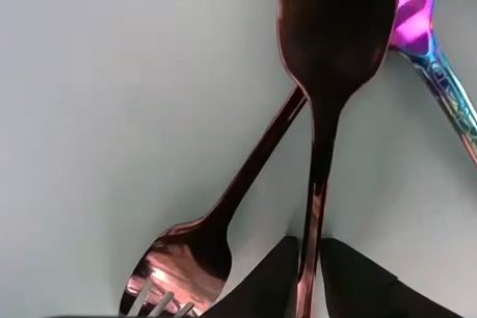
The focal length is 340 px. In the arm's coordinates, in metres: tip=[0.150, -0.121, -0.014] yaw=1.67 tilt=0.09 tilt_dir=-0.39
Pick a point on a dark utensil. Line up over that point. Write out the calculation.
Dark utensil: pixel (318, 94)
Spot straight below the gripper: (308, 249)
Offset right in the picture ≈ 0.000 m
Offset up in the picture ≈ 0.049 m
Picture right, in the arm's axes = (cos(yaw), sin(yaw)) = (cos(1.67), sin(1.67)) = (-0.099, 0.995)
Picture up, in the arm's axes = (-sin(yaw), cos(yaw)) = (-0.995, -0.099)
Move = offset right × picture right + offset up × picture up = 0.000 × (-0.099, 0.995) + 0.049 × (-0.995, -0.099) = (-0.049, -0.005) m
New position = tip + move = (0.150, -0.121) + (-0.049, -0.005) = (0.101, -0.126) m
Length of the move = √((-0.049)² + (-0.005)²) = 0.049 m
Lined up before moving (within 0.02 m)? 0.049 ≥ 0.02, so no
